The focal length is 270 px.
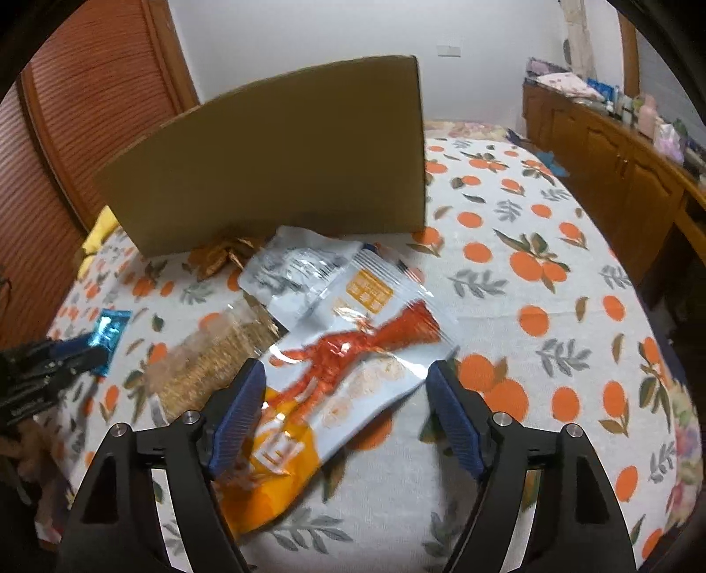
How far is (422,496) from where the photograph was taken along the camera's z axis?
0.282ft

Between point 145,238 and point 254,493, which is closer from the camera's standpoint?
point 254,493

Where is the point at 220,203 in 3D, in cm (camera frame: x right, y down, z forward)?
(-9.7, -6.9, 18.7)

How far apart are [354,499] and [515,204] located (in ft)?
0.80

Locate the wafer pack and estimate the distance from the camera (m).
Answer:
[220,352], 0.126 m

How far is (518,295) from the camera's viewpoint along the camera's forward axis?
13.9 cm

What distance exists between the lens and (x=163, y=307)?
19.1cm

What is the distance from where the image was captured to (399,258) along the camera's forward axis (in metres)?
0.18

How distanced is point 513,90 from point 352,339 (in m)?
2.34

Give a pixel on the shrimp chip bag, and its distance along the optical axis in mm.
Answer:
(353,352), 119 mm

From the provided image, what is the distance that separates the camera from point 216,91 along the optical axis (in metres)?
1.55

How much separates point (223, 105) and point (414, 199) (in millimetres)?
137

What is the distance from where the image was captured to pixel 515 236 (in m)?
0.17

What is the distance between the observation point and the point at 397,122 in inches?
5.01

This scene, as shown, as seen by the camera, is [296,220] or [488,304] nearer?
[488,304]

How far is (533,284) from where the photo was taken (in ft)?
0.47

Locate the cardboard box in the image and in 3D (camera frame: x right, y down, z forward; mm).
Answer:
(281, 162), at (-41, -83, 156)

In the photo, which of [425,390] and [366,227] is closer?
[425,390]

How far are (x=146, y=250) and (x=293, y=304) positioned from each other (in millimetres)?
227

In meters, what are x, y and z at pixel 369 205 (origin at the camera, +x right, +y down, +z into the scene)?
(0.016, -0.059, 0.177)
